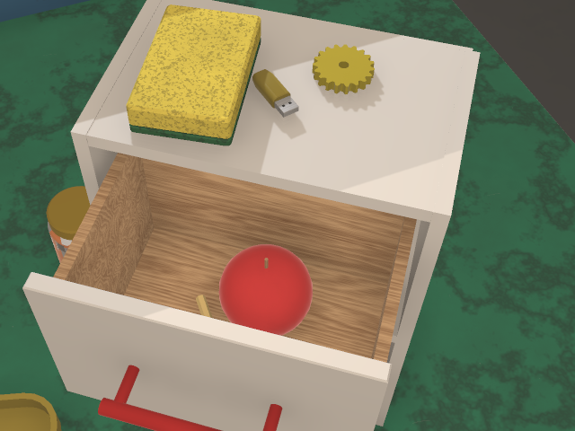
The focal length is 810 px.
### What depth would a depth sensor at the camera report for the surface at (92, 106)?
21.2 inches

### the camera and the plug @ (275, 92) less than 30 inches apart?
yes

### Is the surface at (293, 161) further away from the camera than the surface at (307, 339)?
no

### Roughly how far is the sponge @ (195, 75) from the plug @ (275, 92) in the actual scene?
2.1 inches

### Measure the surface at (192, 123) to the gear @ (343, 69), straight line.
4.6 inches

